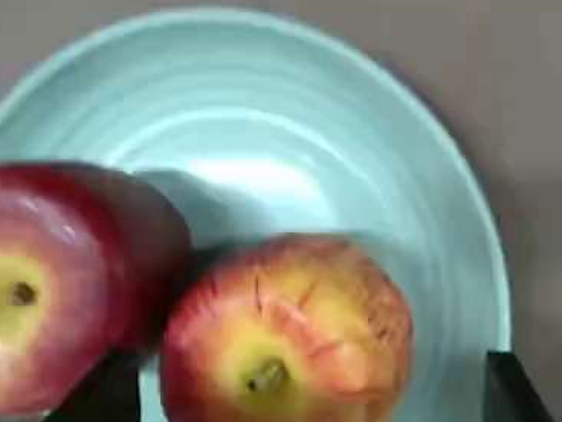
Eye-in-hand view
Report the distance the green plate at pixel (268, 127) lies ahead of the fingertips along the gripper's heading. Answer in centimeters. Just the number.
6.2
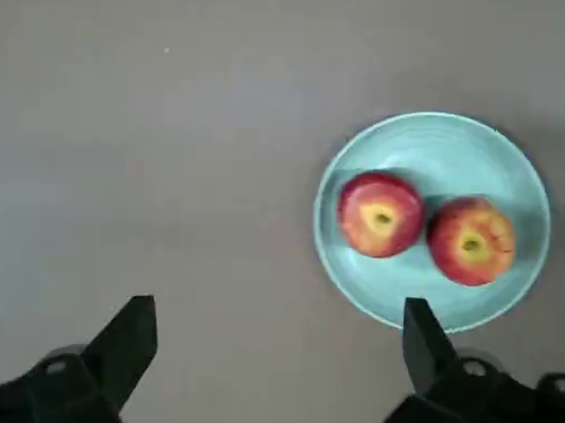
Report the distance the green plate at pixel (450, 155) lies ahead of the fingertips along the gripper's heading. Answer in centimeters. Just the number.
22.9
